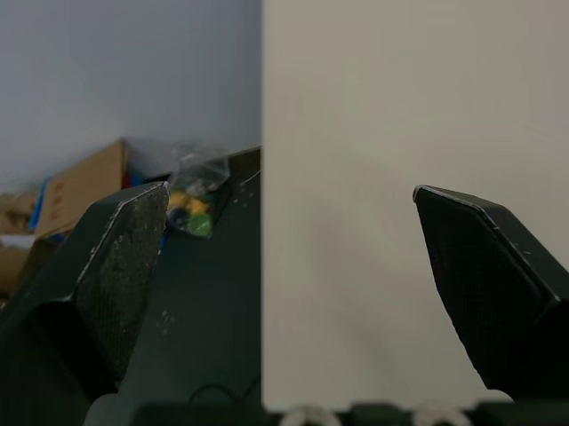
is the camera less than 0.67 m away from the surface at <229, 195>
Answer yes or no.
no
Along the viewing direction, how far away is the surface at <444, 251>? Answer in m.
0.085 m
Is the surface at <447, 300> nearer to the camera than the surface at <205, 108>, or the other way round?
the surface at <447, 300>
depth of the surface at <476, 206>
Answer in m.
0.073 m
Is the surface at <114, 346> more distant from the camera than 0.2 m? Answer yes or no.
no
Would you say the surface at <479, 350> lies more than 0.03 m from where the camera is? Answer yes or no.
yes
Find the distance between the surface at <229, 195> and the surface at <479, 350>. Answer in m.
0.925 m
